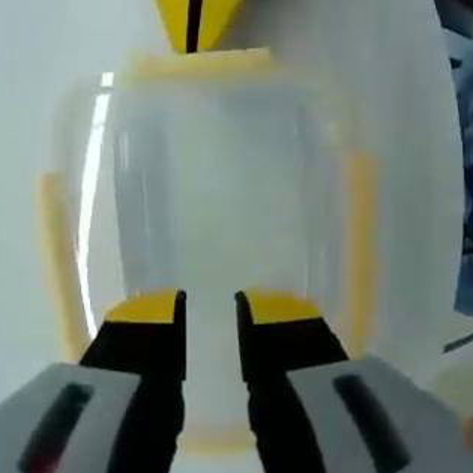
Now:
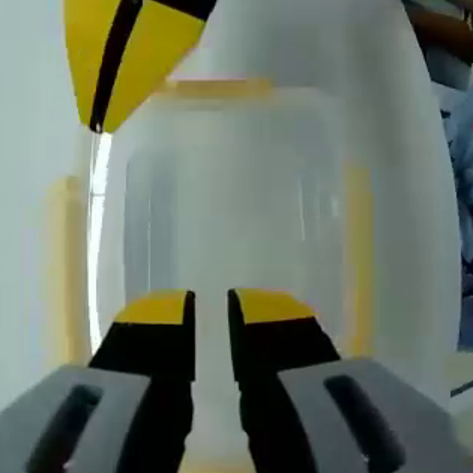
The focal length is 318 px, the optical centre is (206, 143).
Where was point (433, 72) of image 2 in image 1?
[444, 19]
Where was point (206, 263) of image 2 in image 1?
[201, 243]
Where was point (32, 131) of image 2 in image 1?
[18, 111]
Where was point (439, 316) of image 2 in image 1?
[432, 296]
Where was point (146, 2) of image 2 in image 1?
moved
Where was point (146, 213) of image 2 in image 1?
[139, 195]
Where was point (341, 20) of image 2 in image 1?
out of view
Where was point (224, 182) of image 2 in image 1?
[218, 160]
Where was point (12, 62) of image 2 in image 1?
out of view
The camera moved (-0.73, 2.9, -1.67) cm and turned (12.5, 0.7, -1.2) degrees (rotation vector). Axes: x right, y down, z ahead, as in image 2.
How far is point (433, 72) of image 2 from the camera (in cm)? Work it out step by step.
In image 1: (444, 19)
Lens distortion: too large to triangulate
Depth ≈ 47.4 cm
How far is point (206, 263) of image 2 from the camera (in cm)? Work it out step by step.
In image 1: (201, 243)
Lens distortion: too large to triangulate
Depth ≈ 19.9 cm
